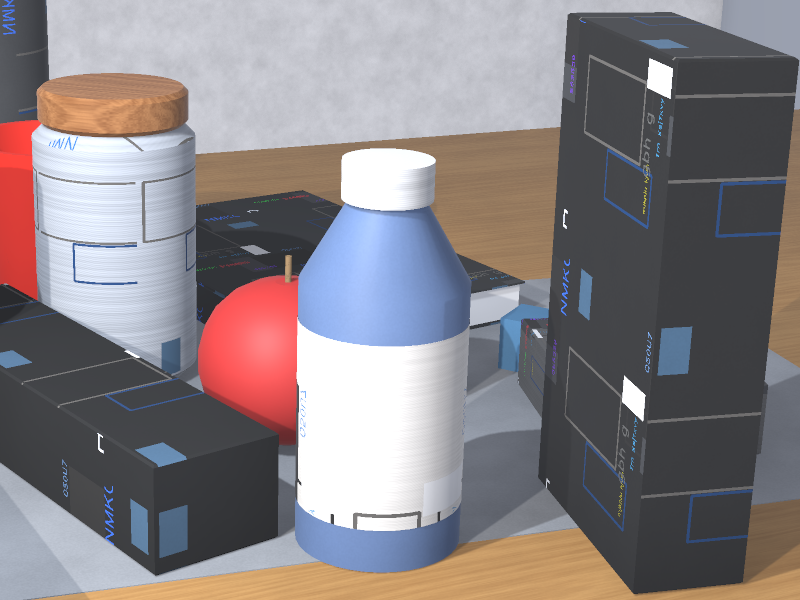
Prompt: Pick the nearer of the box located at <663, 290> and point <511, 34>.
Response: The box located at <663, 290>.

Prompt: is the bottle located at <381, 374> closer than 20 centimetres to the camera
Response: No.

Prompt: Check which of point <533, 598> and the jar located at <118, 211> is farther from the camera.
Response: The jar located at <118, 211>.

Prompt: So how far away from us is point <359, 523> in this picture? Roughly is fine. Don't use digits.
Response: Fifty-four centimetres.

